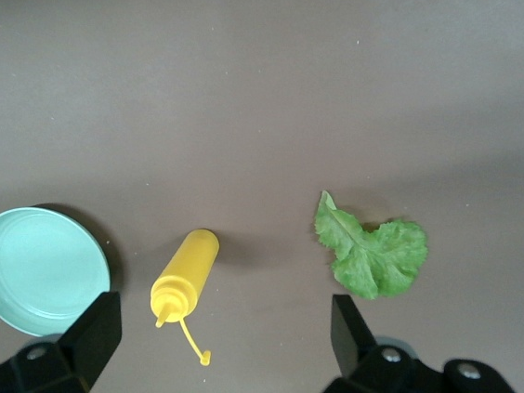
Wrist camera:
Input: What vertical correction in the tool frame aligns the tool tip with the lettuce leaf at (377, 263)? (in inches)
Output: 3.8 in down
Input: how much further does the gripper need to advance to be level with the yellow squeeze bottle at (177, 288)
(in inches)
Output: 7.2 in
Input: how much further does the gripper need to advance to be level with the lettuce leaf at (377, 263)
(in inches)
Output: 11.8 in
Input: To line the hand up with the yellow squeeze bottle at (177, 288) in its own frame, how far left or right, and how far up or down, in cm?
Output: 6.1 cm to the left, 7.6 cm down
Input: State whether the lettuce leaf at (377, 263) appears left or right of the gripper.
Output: right
